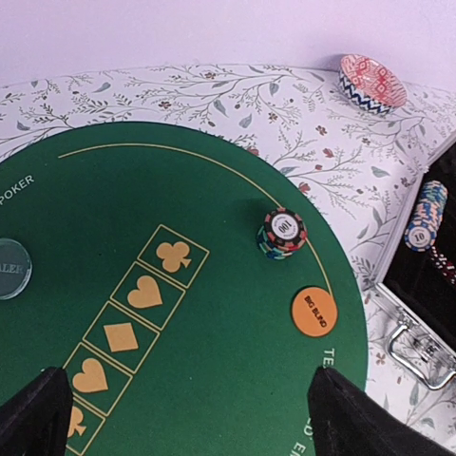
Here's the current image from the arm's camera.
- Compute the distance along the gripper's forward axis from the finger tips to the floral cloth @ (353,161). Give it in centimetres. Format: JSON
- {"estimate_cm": 32.3}
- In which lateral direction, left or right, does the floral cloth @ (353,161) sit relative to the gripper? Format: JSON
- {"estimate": "right"}
